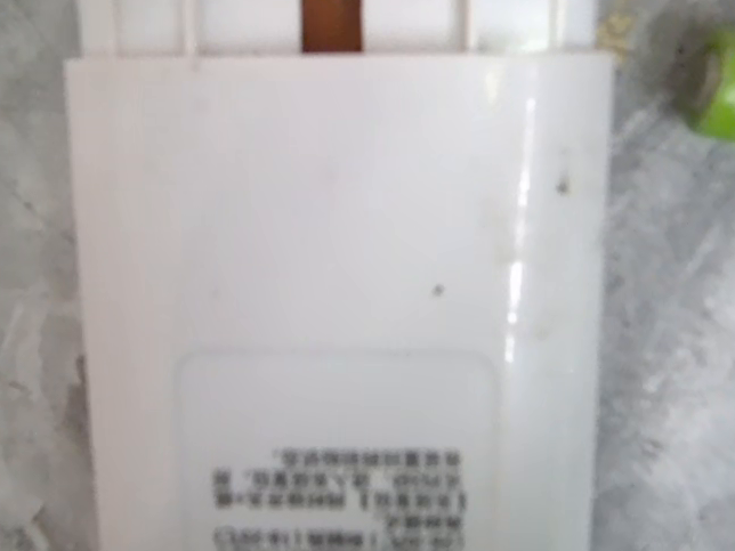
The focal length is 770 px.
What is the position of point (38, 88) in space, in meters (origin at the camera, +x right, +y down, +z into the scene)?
(-0.040, -0.021, 0.089)

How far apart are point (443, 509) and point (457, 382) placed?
0.041 ft

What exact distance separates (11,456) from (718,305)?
0.09 metres

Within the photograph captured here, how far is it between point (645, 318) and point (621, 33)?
30 millimetres

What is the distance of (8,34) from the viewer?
3.45 inches

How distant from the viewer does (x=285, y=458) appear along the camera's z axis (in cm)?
7.8

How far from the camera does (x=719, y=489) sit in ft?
0.31

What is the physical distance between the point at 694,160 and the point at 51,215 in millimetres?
75

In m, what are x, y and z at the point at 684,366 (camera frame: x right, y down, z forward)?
(0.036, 0.009, 0.091)

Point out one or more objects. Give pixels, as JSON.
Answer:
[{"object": "remote control", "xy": [337, 231]}]

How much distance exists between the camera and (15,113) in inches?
3.55

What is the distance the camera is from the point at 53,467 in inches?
4.03

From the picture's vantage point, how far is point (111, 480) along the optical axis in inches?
3.29

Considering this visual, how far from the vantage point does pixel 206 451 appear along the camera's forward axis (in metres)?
0.08

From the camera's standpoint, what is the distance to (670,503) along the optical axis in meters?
0.10
